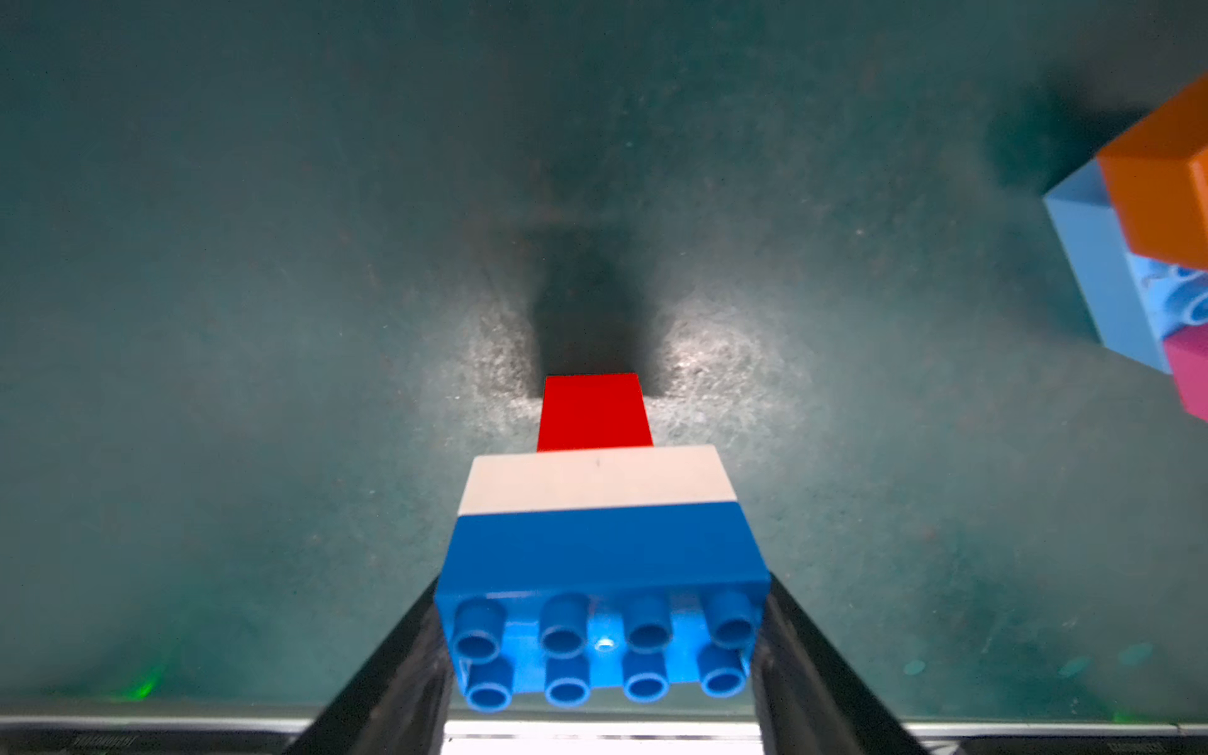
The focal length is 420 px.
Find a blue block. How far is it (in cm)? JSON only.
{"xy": [589, 599], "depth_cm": 7.6}
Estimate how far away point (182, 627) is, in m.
0.210
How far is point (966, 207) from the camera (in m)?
0.119
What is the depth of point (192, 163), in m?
0.117
